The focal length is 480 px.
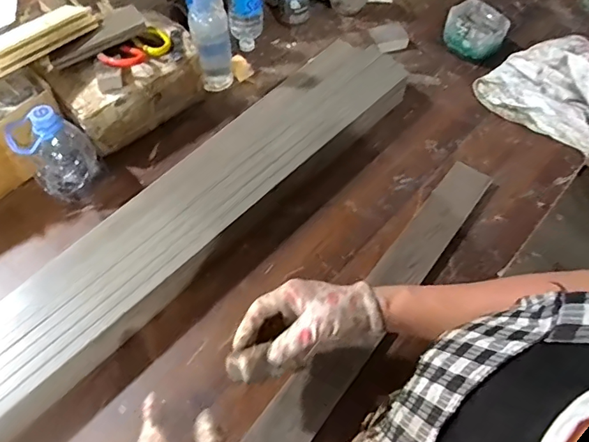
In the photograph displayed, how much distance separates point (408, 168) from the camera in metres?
0.769

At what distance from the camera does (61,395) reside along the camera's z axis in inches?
21.48

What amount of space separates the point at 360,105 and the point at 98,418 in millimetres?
594

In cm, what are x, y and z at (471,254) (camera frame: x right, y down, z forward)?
(25.0, 4.7, 68.6)

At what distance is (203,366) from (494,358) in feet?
1.340

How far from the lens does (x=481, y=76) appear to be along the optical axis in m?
0.865

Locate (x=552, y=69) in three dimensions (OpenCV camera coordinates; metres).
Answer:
(0.421, -0.247, 0.796)

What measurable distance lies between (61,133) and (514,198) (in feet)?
2.169

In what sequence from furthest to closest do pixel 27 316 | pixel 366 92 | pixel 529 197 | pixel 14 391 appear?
pixel 366 92 > pixel 529 197 > pixel 27 316 > pixel 14 391

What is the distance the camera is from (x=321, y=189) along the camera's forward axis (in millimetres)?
745

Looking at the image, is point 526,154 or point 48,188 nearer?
point 48,188

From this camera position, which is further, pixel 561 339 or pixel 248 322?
pixel 248 322

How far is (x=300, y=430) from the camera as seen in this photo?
1.750ft

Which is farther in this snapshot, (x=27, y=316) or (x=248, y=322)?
(x=27, y=316)

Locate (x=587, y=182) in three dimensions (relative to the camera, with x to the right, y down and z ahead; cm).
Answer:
(94.8, -12.3, 158.3)

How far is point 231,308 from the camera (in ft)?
2.125

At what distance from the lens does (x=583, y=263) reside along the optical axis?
1.529 m

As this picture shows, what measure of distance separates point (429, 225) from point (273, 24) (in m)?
0.519

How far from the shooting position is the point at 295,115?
76.6cm

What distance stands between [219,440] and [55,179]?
1.495ft

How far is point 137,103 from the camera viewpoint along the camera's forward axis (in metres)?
0.730

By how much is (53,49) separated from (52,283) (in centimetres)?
34.9

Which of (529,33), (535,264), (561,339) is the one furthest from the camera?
(535,264)
